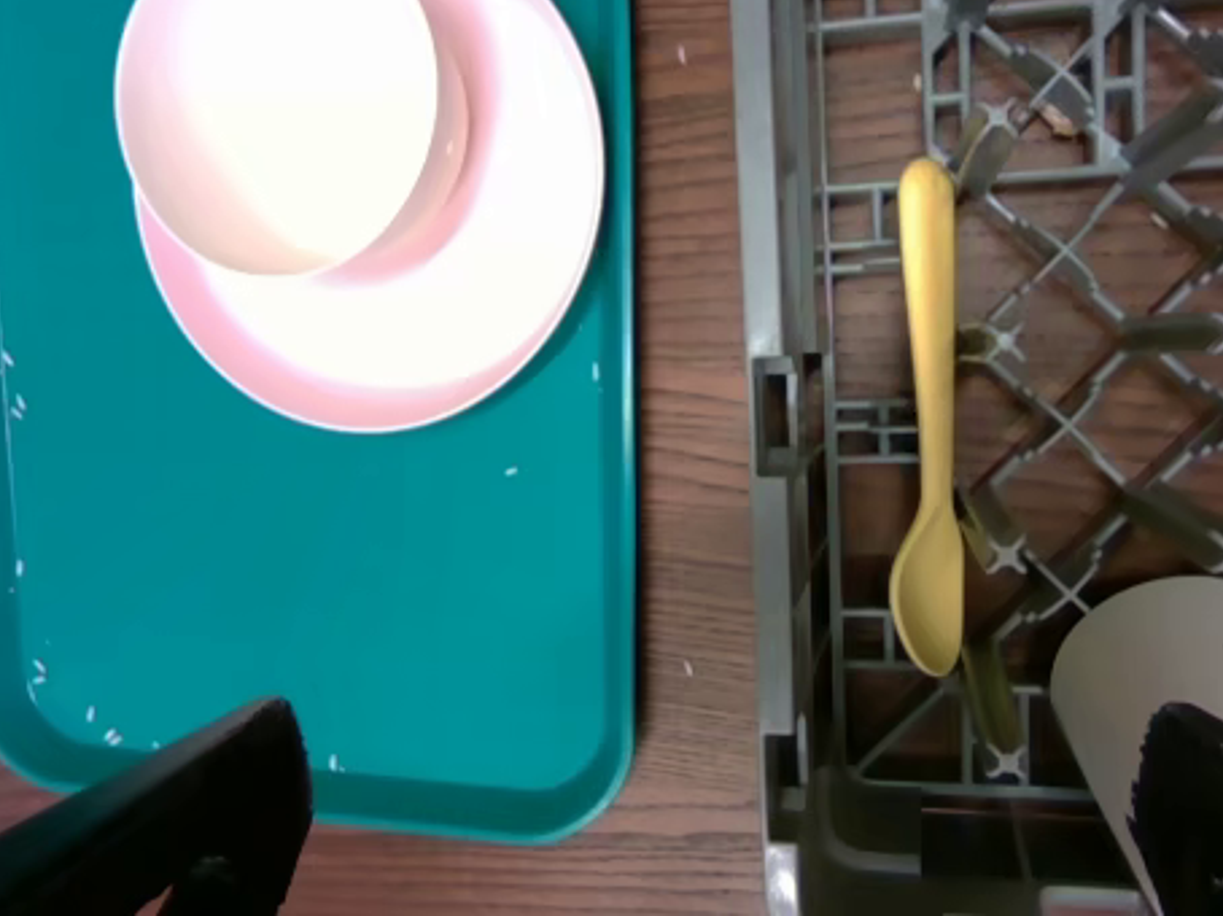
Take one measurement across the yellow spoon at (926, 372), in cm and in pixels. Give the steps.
True size ≈ 14.6 cm
Opposite edges: (926, 160), (926, 672)
Size in the image = 672 − 160 = 512 px
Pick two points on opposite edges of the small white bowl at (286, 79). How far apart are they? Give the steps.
True size ≈ 11.6 cm
Opposite edges: (117, 110), (461, 110)
Size in the image = 461 − 117 = 344 px
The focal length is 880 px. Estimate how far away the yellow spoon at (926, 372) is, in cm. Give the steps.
Distance = focal length × true size ÷ size in the image = 880 × 14.6 ÷ 512 = 25.1 cm
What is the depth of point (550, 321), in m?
0.314
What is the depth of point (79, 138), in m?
0.357
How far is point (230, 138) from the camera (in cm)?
33.4
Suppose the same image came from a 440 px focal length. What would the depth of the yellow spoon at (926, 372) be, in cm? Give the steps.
Distance = focal length × true size ÷ size in the image = 440 × 14.6 ÷ 512 = 12.5 cm
